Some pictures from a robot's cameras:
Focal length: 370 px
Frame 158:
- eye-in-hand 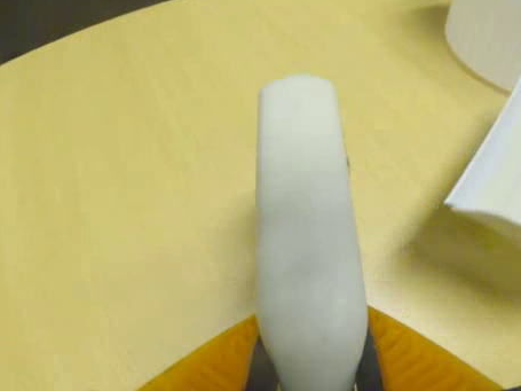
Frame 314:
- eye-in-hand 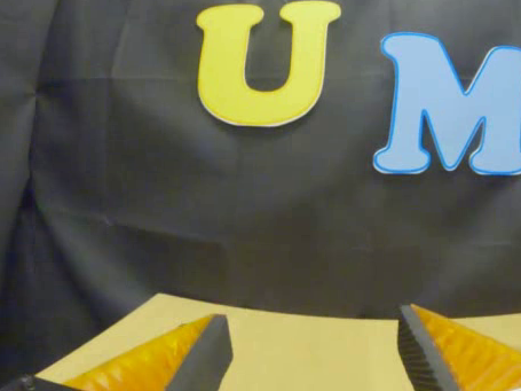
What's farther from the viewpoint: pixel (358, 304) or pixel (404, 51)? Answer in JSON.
{"answer": "pixel (358, 304)"}

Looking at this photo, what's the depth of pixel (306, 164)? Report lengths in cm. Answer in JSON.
{"answer_cm": 76.3}

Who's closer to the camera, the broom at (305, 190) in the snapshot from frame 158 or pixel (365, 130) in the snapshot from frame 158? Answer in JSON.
{"answer": "broom at (305, 190) in the snapshot from frame 158"}

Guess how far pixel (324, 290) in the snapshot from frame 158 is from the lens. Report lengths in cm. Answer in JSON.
{"answer_cm": 11.8}

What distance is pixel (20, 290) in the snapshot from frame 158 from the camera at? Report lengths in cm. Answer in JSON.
{"answer_cm": 26.6}

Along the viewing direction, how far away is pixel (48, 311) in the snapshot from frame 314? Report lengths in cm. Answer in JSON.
{"answer_cm": 98.0}

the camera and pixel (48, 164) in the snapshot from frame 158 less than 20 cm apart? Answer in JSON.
{"answer": false}

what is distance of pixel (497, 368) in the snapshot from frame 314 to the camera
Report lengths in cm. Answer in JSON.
{"answer_cm": 8.4}

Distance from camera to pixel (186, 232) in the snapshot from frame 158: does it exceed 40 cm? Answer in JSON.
{"answer": false}

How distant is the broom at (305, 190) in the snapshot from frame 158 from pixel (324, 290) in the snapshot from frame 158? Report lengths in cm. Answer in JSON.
{"answer_cm": 4.2}

